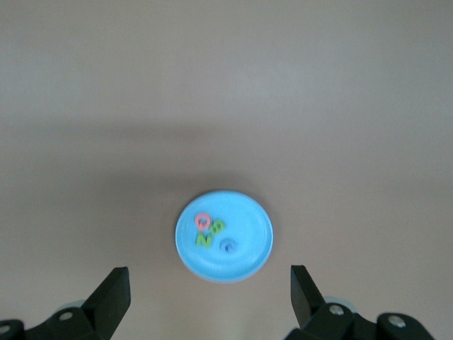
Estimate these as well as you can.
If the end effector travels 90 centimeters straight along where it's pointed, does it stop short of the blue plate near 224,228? No.
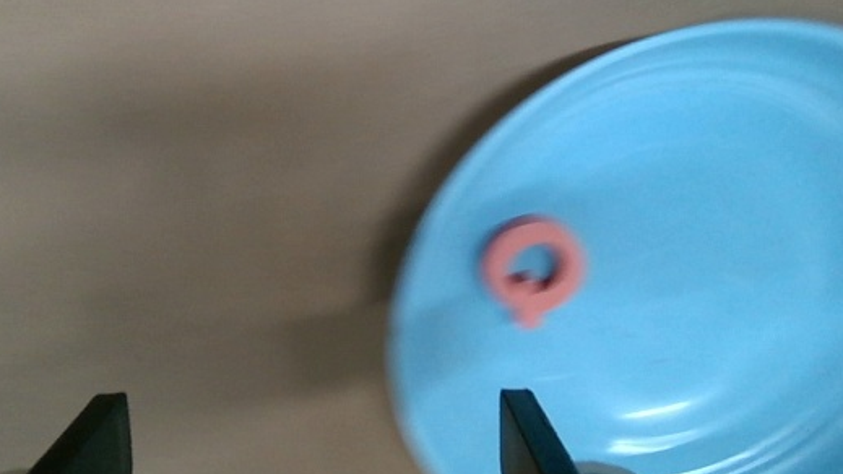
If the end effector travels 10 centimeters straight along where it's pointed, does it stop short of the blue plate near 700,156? No.
